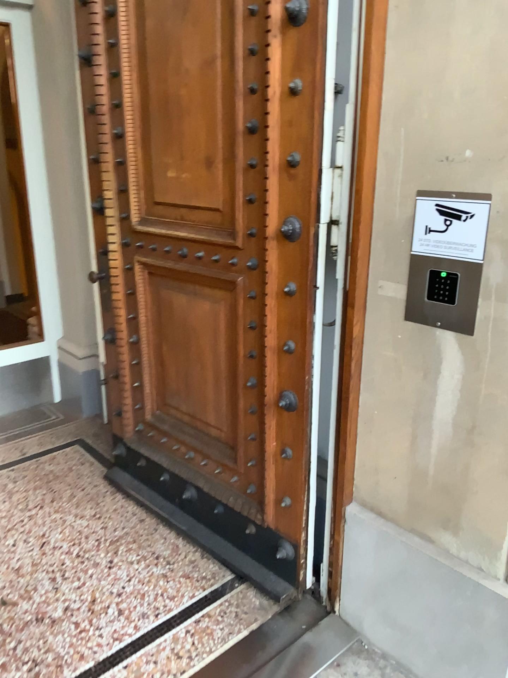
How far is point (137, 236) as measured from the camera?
2.28 m

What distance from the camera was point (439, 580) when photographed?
1626 mm

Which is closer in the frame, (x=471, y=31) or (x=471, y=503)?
(x=471, y=31)

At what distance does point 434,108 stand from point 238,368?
1067mm

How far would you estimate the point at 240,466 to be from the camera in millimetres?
2139

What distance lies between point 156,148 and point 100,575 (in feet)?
5.35

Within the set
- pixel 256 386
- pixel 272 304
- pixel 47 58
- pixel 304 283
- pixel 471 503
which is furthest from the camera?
pixel 47 58

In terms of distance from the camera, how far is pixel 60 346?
3.56 metres

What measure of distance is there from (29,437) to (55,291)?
0.90 m

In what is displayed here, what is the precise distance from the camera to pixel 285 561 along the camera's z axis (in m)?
2.08

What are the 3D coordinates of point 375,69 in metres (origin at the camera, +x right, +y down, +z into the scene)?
(0.32, -0.69, 1.49)

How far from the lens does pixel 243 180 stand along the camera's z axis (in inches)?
72.4

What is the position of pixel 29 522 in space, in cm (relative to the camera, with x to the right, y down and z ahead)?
(-97, 82, 245)

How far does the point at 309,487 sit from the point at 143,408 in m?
0.94

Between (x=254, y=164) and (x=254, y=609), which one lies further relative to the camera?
(x=254, y=609)

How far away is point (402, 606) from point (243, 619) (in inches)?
22.1

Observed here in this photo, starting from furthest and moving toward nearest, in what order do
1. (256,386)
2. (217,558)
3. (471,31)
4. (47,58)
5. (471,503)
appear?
(47,58), (217,558), (256,386), (471,503), (471,31)

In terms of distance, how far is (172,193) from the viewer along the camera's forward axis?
211cm

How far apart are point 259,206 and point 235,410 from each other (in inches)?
30.0

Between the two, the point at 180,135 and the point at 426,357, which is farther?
the point at 180,135

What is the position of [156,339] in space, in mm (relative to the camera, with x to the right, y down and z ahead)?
(-409, 31, 2381)

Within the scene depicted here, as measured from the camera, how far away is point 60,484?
2.72 metres

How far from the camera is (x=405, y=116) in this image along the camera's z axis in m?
1.47
